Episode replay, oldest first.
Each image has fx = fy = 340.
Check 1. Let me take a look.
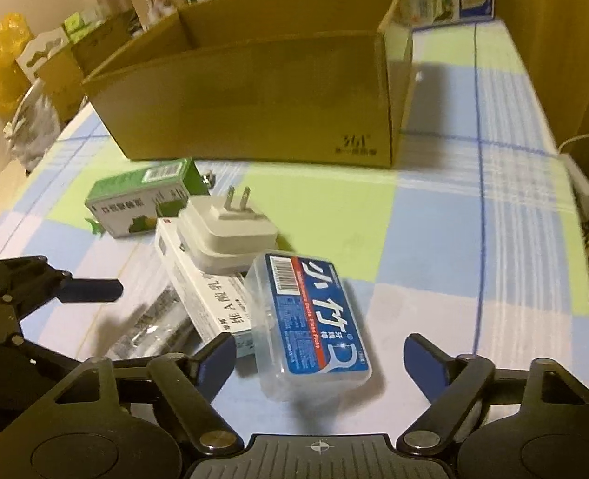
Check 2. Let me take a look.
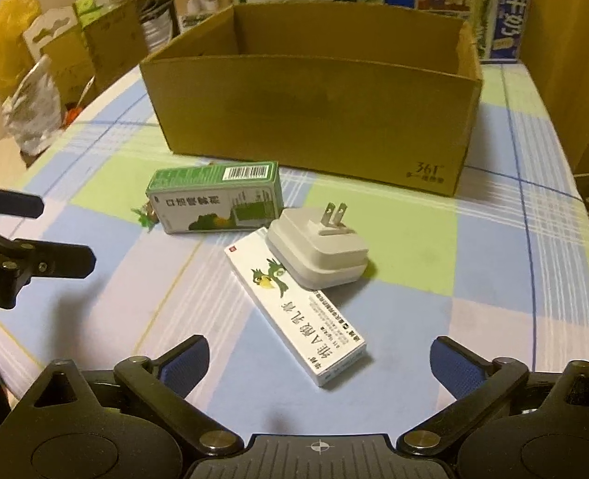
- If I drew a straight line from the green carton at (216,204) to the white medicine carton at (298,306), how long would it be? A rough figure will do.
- 12 cm
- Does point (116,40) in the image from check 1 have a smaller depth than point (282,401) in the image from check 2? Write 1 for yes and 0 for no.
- 0
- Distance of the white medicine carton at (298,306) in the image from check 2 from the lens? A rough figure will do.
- 23 cm
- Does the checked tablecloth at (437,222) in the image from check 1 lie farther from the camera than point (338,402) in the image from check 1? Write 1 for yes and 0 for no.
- 1
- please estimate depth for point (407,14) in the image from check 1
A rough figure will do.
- 31 cm
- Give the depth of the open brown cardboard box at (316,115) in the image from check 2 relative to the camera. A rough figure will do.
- 30 cm
